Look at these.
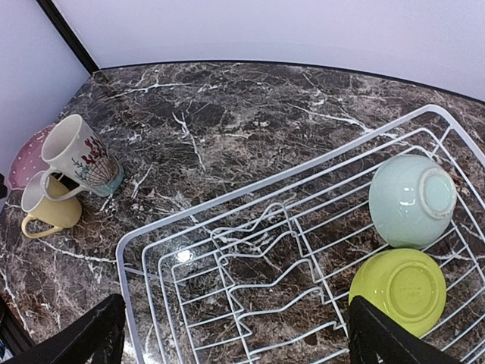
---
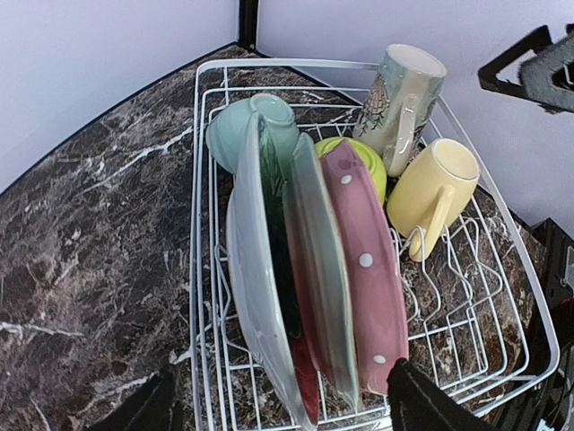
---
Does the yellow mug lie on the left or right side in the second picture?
right
